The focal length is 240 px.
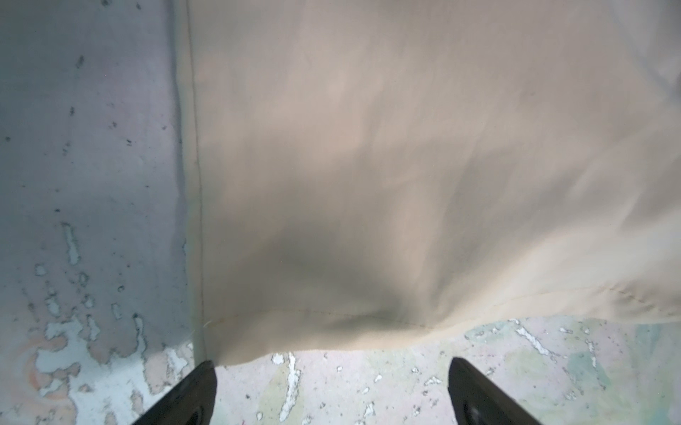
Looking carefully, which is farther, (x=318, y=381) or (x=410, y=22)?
(x=318, y=381)

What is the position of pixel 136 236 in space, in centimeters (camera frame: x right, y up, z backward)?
(-8.5, -0.2, -10.3)

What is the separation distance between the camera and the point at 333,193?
0.357 ft

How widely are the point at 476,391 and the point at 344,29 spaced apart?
13.2 centimetres

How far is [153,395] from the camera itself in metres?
0.12

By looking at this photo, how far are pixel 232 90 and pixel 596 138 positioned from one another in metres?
0.17

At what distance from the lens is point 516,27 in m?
0.11

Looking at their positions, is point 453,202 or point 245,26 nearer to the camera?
point 245,26

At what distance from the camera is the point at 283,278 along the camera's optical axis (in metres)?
0.12

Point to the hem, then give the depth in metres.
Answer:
(284, 332), 0.122 metres

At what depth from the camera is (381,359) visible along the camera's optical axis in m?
0.14

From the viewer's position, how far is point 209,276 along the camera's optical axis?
11.1 centimetres

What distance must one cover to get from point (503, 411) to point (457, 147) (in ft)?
0.31

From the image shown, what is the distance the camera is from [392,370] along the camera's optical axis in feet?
0.46

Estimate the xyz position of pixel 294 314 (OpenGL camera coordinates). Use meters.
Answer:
(-0.019, -0.040, -0.120)

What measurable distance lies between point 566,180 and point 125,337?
0.22 metres

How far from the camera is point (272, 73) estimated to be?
97mm
